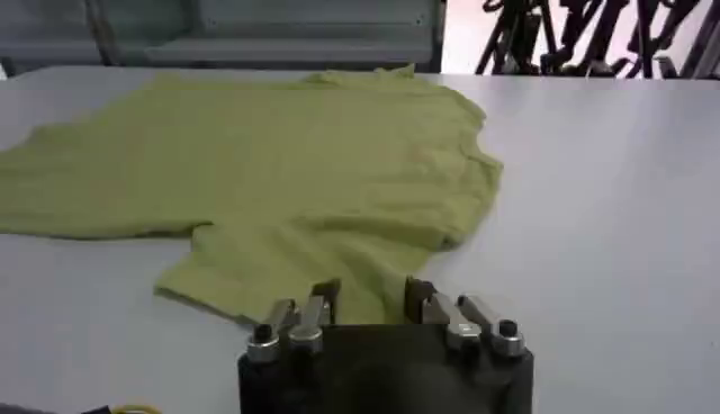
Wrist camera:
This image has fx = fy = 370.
Which is nearer to the camera, would you say: the spot at column 624, row 360 or the T-shirt @ column 281, row 169? the spot at column 624, row 360
If I drew a straight line from the T-shirt @ column 281, row 169 to the spot at column 95, row 385, how long would it be? (in millimetres) 225 millimeters
i need the depth for the spot at column 546, row 349
(in millimetres) 192 millimeters
